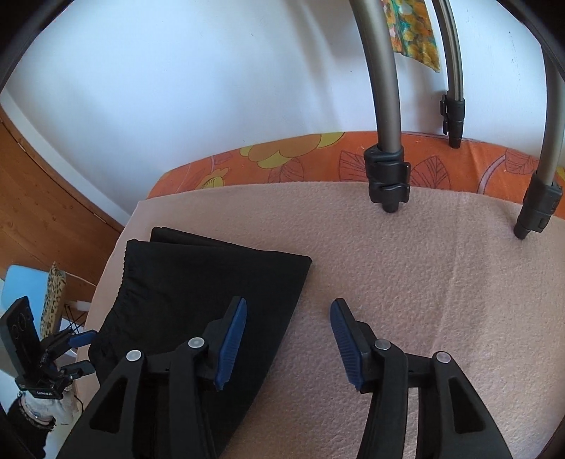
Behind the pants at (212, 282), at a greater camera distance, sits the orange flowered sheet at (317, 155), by 4.4 centimetres.
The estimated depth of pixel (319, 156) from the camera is 21.0 centimetres.
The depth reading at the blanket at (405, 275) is 11.4 centimetres.
